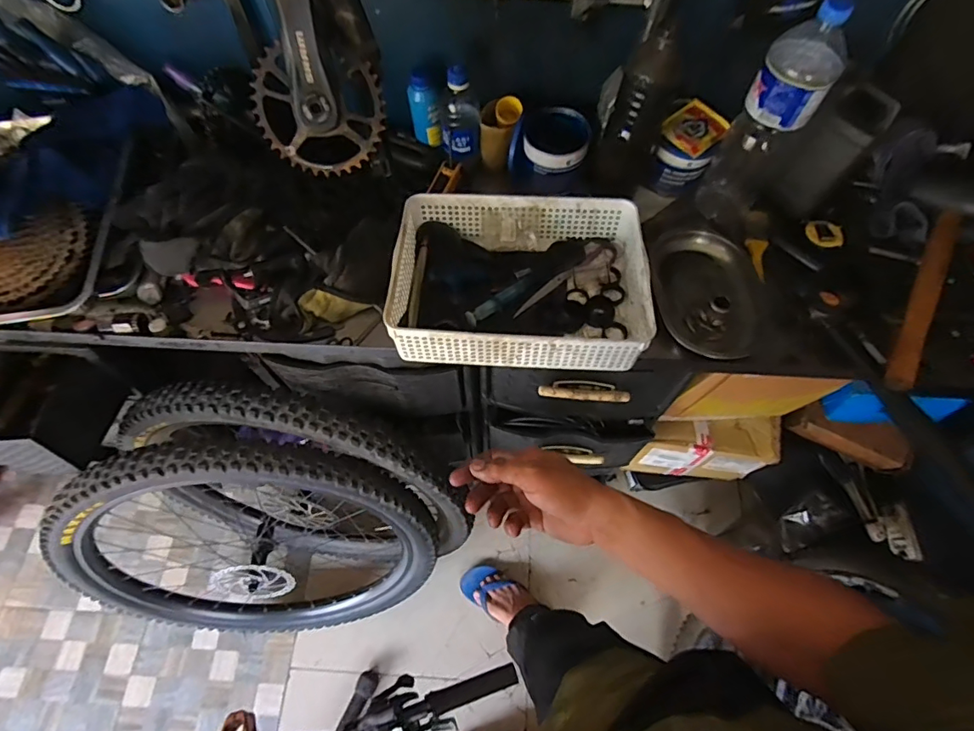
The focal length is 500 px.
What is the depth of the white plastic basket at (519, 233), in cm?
69.3
